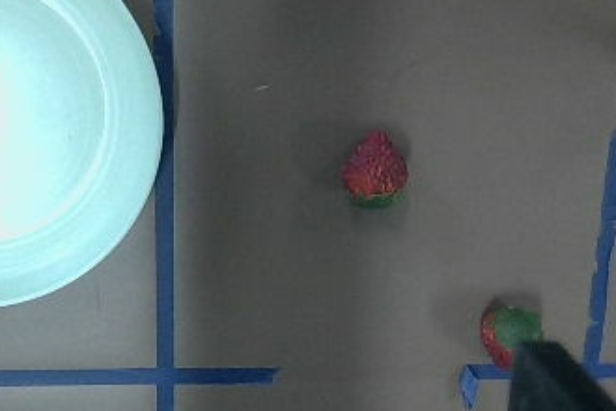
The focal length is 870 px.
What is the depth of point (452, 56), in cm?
44.6
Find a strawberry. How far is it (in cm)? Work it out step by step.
Location: (374, 170)
Opposite edges: (356, 147), (392, 202)
Size in pixels = sqrt((392 - 356)**2 + (202 - 147)**2) = 66 px
Real size ~ 3.3 cm
Depth = focal length * real size / size in pixels = 870 * 3.3 / 66 = 43.5 cm
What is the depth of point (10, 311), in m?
0.478
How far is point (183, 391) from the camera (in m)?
0.492
